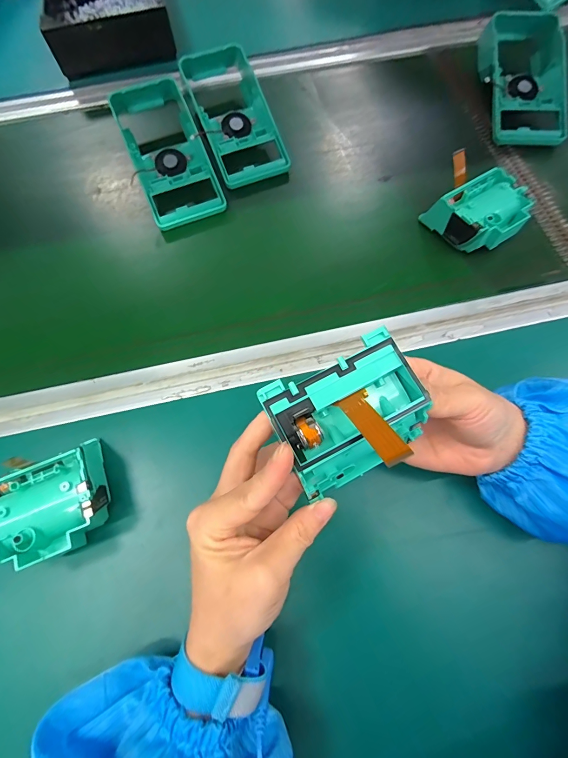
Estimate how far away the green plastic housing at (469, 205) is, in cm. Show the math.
Edges: (444, 240), (525, 187)
True size ≈ 9.6 cm
Size in the image = √((525 - 444)² + (240 - 187)²) = 97 px
Focal length ≈ 360 px
Distance = focal length · true size / size in the image = 360 · 9.6 / 97 = 35.6 cm
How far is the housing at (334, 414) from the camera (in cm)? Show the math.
Edges: (281, 442), (415, 375)
True size ≈ 7.0 cm
Size in the image = √((415 - 281)² + (442 - 375)²) = 150 px
Distance = focal length · true size / size in the image = 360 · 7.0 / 150 = 16.8 cm
